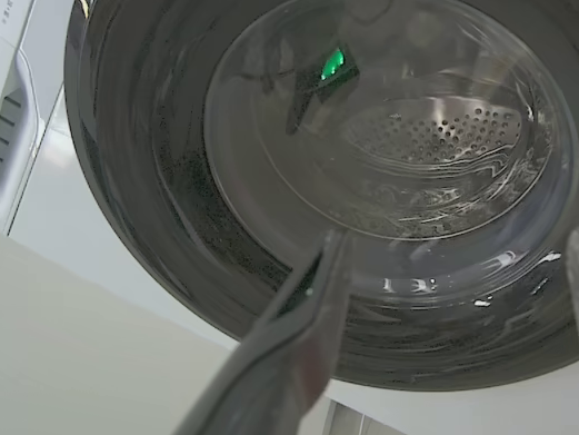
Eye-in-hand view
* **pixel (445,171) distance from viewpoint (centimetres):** 47.8
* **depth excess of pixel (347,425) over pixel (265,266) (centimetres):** 99.8
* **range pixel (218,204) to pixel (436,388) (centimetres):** 27.9
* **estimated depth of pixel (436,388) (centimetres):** 54.4
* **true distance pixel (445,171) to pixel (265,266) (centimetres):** 19.1
